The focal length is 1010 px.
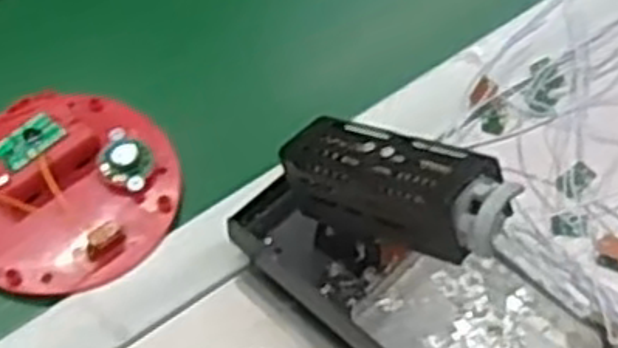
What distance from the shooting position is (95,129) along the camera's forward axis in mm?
523

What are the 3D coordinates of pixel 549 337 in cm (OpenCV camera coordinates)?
(10.8, 7.4, 47.0)

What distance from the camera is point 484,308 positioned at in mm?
477

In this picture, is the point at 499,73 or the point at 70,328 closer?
the point at 70,328

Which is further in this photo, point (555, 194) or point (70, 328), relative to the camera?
point (555, 194)

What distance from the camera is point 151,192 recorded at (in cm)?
51.7

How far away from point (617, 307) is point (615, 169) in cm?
8.2

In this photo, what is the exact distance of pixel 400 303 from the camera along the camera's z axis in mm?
476

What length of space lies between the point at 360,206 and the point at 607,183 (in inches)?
6.64

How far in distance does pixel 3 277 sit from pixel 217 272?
0.10m

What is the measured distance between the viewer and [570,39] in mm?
583

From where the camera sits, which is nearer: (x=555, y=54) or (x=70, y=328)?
(x=70, y=328)

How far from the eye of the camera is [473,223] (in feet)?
1.26

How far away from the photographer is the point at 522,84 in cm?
56.5

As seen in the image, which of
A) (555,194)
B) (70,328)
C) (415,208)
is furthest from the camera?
(555,194)

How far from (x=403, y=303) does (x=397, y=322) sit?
0.01 meters

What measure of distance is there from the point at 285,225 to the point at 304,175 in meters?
0.06

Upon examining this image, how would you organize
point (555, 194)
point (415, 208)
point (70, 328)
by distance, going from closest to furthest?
point (415, 208)
point (70, 328)
point (555, 194)

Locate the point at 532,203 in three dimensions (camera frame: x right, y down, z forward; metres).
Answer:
(0.111, 0.015, 0.524)

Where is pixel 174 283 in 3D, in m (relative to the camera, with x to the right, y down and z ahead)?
(-0.065, 0.053, 0.487)

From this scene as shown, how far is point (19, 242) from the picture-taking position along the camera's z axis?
0.50 meters

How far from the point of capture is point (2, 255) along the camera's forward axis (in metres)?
0.49

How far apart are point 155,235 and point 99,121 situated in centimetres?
7.3
